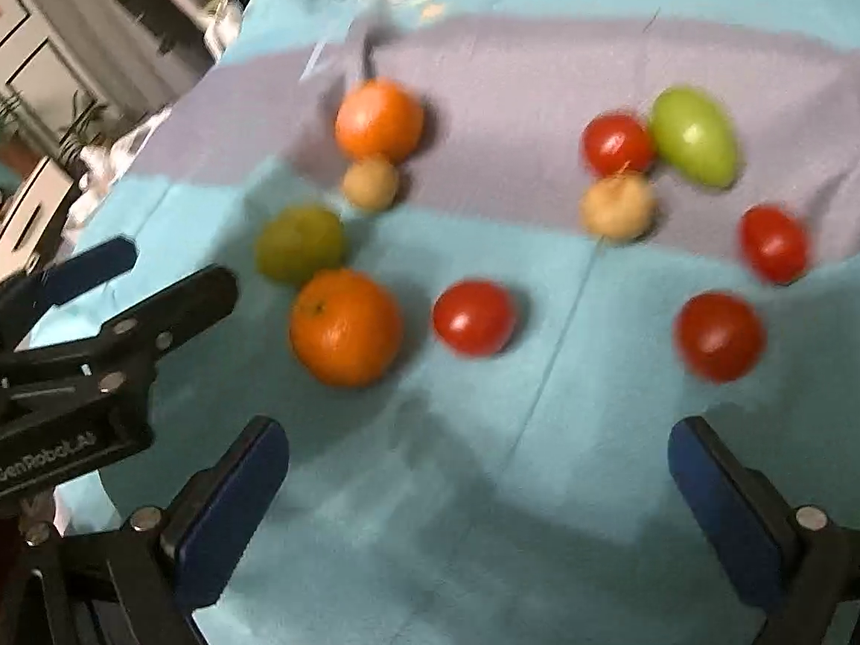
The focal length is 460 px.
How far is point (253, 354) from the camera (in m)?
0.18
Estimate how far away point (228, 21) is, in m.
0.53
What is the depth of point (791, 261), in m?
0.13
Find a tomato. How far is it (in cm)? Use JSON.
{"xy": [473, 316], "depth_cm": 14.6}
